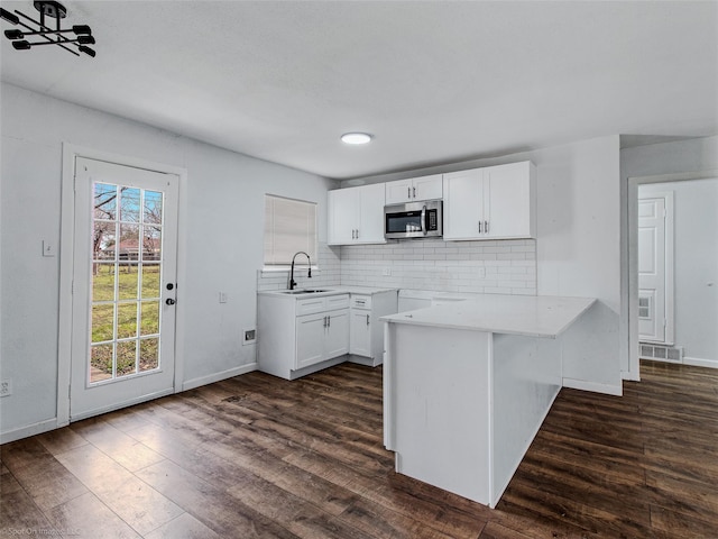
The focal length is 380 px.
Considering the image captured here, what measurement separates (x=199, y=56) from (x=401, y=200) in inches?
114

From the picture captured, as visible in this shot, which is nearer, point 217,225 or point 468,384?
point 468,384

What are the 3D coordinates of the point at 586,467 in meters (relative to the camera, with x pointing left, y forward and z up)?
(-1.37, 2.30, -1.20)

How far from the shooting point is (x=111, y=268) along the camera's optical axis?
3.18 metres

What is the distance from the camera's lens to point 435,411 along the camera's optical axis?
6.93 ft

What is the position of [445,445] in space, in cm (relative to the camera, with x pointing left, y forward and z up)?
(-47, 208, -96)

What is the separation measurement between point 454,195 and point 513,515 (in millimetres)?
3141

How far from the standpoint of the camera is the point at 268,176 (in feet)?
14.9

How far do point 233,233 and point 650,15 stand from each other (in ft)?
12.0

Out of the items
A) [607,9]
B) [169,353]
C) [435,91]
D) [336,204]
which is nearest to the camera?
[607,9]

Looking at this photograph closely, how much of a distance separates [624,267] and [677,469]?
2263mm

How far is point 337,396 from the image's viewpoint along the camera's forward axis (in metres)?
3.52

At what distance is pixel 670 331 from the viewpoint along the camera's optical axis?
4758 mm

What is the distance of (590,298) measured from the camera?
3.69 m

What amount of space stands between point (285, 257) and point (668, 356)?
4.96 m

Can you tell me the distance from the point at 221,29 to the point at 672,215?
5396 millimetres

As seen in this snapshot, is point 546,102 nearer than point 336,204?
Yes

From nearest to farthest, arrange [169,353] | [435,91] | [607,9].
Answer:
[607,9], [435,91], [169,353]

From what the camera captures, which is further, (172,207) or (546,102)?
(172,207)

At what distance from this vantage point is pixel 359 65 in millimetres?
2324

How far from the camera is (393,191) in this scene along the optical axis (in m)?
4.75

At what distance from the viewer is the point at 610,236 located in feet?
11.8

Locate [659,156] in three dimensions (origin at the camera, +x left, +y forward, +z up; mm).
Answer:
(-2997, 3811, 1126)
